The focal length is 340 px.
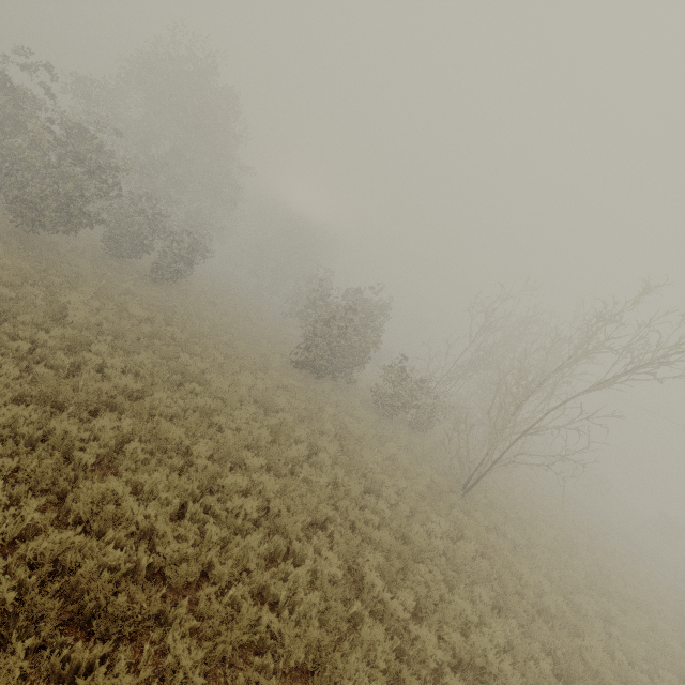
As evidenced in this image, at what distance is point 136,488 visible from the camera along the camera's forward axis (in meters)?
6.28

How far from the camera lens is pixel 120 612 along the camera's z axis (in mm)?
4375

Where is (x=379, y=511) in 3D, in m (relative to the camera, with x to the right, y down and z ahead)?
(1.04, 4.75, 9.66)

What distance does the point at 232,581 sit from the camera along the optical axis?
5.47 meters

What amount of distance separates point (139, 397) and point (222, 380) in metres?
3.65

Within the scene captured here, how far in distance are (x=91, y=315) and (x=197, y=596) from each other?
11218mm

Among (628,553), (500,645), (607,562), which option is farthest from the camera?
(628,553)

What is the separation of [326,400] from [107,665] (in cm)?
1380

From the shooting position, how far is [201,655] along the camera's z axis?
4.05 m

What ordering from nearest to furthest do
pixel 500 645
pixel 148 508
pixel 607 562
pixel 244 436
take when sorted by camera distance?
pixel 148 508 → pixel 500 645 → pixel 244 436 → pixel 607 562

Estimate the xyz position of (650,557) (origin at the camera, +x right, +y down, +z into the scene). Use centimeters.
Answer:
(2065, 1440, 2298)

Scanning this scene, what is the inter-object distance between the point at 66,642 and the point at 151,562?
1.26 m

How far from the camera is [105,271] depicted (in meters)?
16.9

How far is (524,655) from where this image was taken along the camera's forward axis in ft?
23.4

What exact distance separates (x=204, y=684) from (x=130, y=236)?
73.8ft

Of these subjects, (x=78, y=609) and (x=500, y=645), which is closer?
(x=78, y=609)

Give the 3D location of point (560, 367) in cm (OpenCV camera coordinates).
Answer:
(951, 110, 1496)

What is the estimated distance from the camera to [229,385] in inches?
492

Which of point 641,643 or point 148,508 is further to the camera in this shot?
point 641,643

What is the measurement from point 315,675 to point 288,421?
7587 mm

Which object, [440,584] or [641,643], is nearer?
[440,584]

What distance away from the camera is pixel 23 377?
761 cm

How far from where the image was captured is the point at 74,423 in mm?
6562
